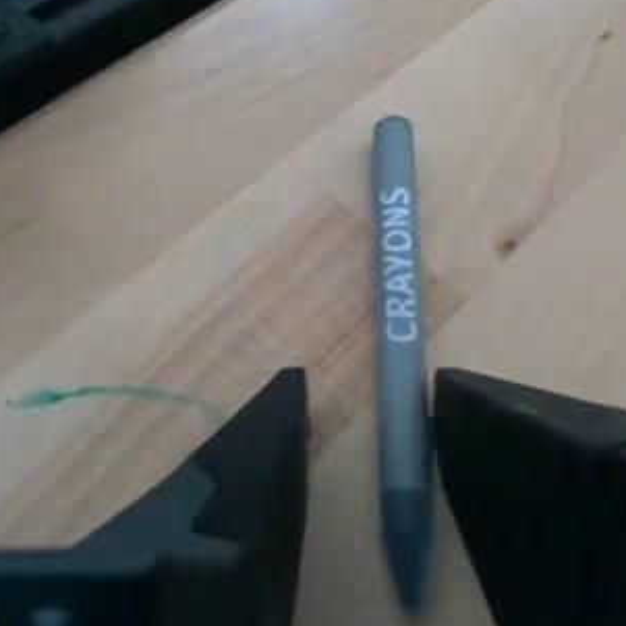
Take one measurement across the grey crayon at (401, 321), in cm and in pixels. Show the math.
Actual size ≈ 9.0 cm
Edges: (397, 116), (408, 612)
Size in the image = √((408 − 397)² + (612 − 116)²) = 496 px
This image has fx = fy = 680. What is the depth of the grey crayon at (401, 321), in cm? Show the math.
Distance = focal length × actual size / size in the image = 680 × 9.0 / 496 = 12.3 cm
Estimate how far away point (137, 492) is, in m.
0.10
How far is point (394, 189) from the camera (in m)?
0.13
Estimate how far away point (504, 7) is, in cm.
16.3
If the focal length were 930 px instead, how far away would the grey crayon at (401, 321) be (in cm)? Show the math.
Distance = focal length × actual size / size in the image = 930 × 9.0 / 496 = 16.9 cm
